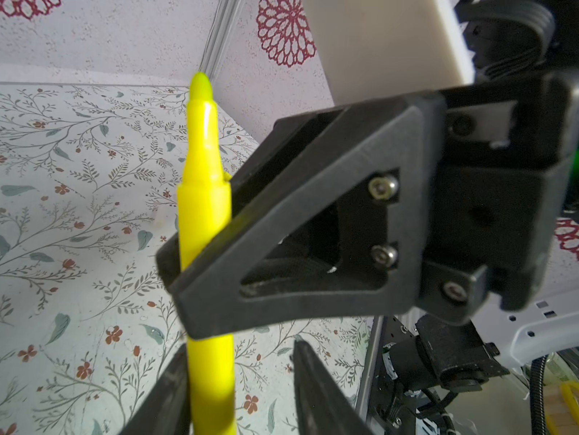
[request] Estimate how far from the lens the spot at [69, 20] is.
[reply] 37.8 centimetres
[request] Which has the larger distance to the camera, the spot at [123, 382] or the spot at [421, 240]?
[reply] The spot at [123, 382]
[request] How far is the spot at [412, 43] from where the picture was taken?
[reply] 8.7 centimetres
